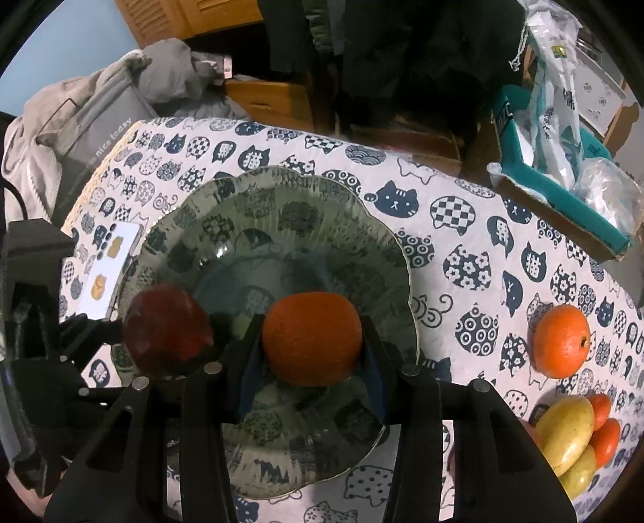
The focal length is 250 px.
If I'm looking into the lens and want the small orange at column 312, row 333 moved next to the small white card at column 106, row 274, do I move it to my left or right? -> Right
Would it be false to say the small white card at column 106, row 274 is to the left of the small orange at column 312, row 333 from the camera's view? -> No
